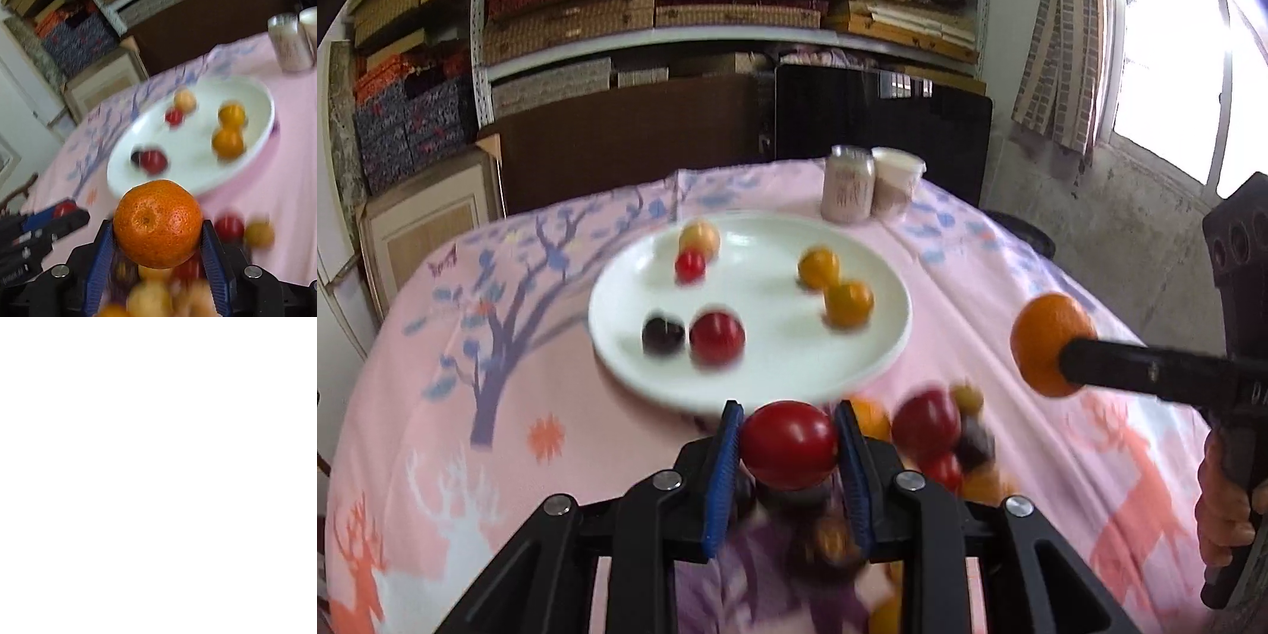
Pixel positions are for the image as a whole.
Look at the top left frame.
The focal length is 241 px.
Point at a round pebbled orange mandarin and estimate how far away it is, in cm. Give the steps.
Pixel: (157, 223)
Opposite edges: (113, 224), (202, 224)
Size in pixels = 202 - 113 = 89 px
True size ~ 4.1 cm
Depth = focal length * true size / size in pixels = 241 * 4.1 / 89 = 11.1 cm
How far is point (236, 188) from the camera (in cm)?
25.3
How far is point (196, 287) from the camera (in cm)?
16.4
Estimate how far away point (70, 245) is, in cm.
34.2
